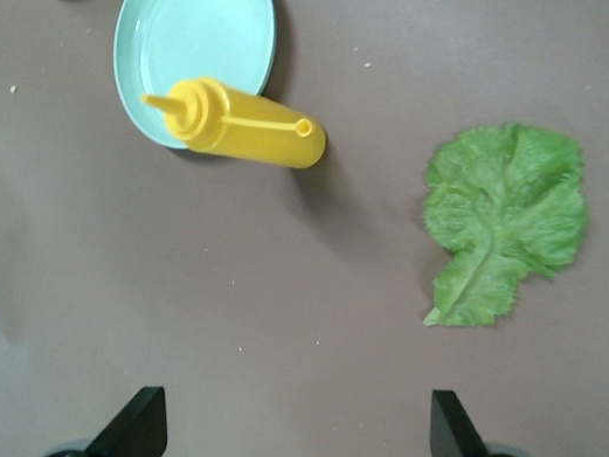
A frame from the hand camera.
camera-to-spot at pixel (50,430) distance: 61.4 centimetres
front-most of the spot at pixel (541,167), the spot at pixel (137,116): The spot at pixel (541,167)
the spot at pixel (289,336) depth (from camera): 43.0 centimetres
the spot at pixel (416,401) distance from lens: 37.2 centimetres
